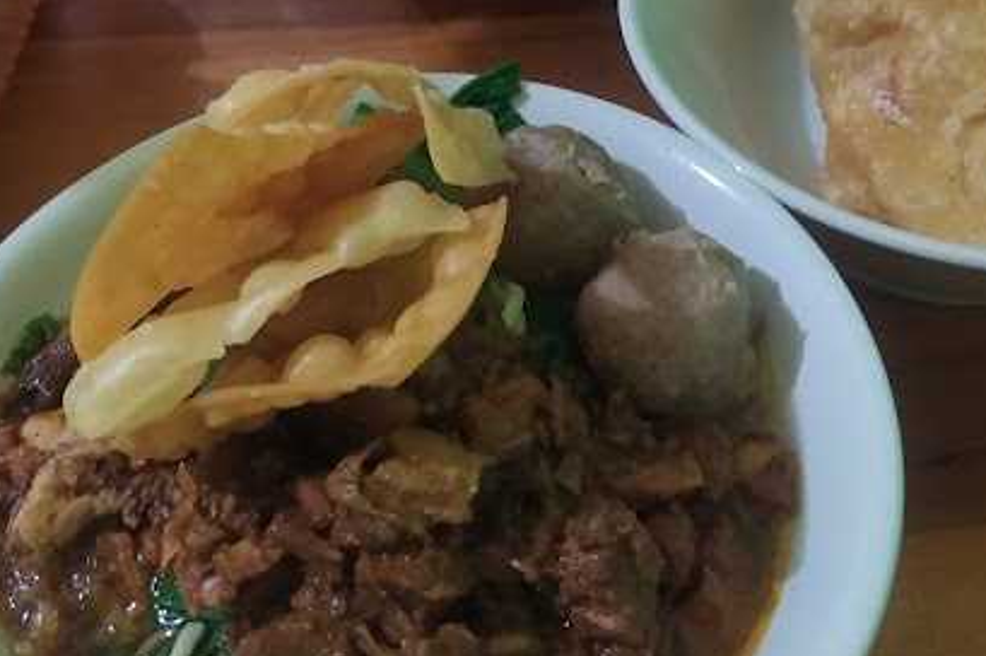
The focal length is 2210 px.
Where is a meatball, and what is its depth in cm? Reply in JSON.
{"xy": [671, 324], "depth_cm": 43.3}
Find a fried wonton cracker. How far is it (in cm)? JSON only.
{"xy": [926, 15], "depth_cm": 52.5}
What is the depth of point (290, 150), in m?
0.434
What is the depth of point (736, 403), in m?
0.447
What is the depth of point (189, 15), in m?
0.597
